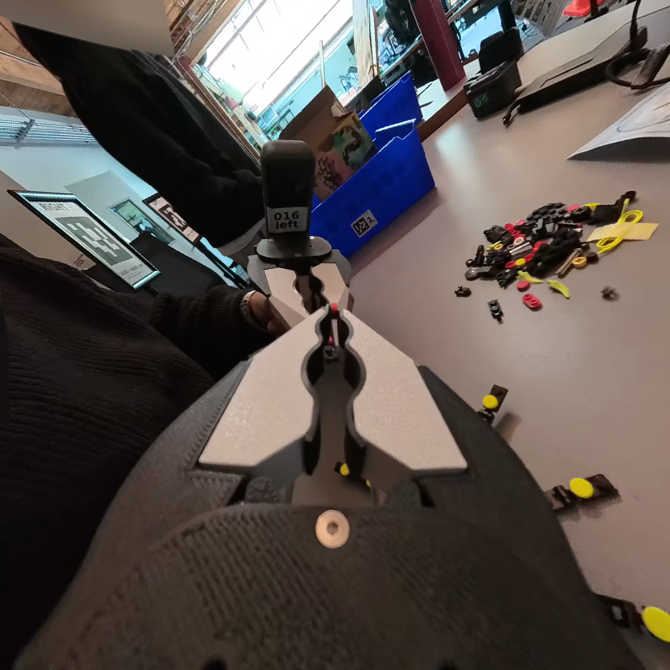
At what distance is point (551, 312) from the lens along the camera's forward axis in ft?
0.66

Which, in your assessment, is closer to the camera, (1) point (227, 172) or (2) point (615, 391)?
(2) point (615, 391)

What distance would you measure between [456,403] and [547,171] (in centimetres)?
36.3

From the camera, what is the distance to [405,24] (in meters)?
3.47

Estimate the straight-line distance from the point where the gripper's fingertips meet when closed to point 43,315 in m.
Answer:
0.29

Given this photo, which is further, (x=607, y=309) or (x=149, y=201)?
(x=149, y=201)

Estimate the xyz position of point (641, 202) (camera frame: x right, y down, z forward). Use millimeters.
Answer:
(231, -99, 212)

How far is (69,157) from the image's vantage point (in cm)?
374.2

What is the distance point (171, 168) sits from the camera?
69.5 centimetres

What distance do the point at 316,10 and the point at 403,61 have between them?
8.412ft

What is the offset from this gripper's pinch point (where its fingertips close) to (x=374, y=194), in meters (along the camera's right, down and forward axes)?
(0.064, -0.215, 0.306)

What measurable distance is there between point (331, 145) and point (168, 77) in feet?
1.56

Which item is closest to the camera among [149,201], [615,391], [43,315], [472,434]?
[472,434]

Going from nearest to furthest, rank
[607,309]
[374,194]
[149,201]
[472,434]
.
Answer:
[472,434], [607,309], [374,194], [149,201]

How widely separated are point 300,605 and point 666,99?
0.42m

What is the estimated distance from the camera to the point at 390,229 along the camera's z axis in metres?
0.48

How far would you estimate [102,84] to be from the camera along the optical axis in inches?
22.84

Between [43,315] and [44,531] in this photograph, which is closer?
[44,531]

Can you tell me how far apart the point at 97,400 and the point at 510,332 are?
327 mm

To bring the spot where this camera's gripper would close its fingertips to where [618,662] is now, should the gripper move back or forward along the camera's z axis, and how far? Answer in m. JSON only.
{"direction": "back", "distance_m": 0.113}

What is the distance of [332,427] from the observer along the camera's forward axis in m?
0.26

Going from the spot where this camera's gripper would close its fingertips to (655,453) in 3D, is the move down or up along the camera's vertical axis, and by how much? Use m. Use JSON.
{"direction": "down", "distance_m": 0.068}

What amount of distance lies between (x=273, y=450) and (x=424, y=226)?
0.41m

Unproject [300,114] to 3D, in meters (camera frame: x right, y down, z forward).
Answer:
(-0.065, -0.415, 0.528)

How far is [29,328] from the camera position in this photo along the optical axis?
24.0 centimetres

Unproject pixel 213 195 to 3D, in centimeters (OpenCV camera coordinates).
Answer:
(-33.4, -38.1, 77.0)

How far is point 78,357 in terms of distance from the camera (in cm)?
24.7
